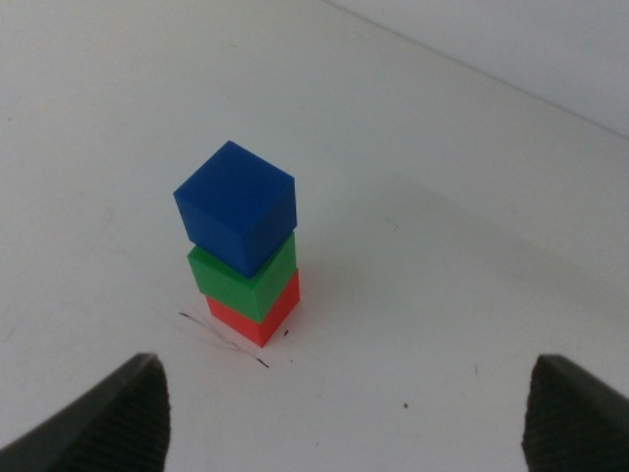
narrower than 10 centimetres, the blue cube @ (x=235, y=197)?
yes
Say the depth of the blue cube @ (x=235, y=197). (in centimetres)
34.4 centimetres
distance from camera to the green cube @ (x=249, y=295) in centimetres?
38.2 centimetres
